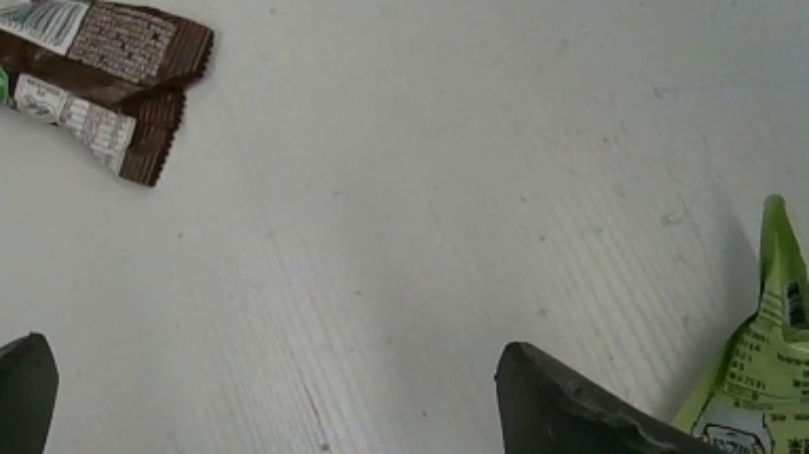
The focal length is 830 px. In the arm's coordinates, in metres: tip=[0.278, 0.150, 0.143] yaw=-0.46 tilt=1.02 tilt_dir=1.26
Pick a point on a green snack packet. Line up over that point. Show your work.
Green snack packet: at (803, 395)
Where the gripper would land: (381, 364)
Error right in the picture ~ 0.115 m
Error up in the picture ~ -0.008 m
Picture right, in the arm's axes = (cos(yaw), sin(yaw)) = (cos(-0.46), sin(-0.46)) = (0.896, -0.444)
Picture up, in the arm's axes = (-sin(yaw), cos(yaw)) = (0.444, 0.896)
Move = error right * picture right + error up * picture up = 0.115 * (0.896, -0.444) + (-0.008) * (0.444, 0.896) = (0.099, -0.058) m
New position = tip + move = (0.278, 0.150) + (0.099, -0.058) = (0.377, 0.092) m
Distance to move = sqrt(0.099**2 + (-0.058)**2) = 0.115 m
Lined up before the move (within 0.02 m)? 0.115 >= 0.02, so no
